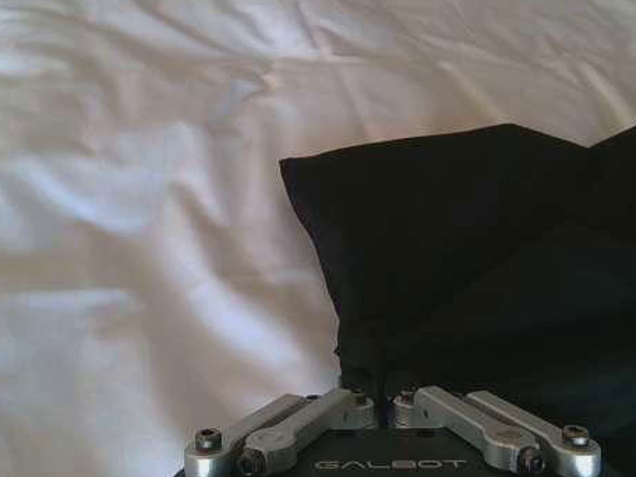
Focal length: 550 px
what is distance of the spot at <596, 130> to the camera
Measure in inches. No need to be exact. 17 inches
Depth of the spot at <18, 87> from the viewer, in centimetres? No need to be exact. 40 centimetres
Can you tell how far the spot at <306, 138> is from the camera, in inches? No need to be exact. 15 inches
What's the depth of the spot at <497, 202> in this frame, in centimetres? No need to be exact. 34 centimetres
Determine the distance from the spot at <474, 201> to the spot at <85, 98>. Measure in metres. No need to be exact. 0.28 metres
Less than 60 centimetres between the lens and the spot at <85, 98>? yep
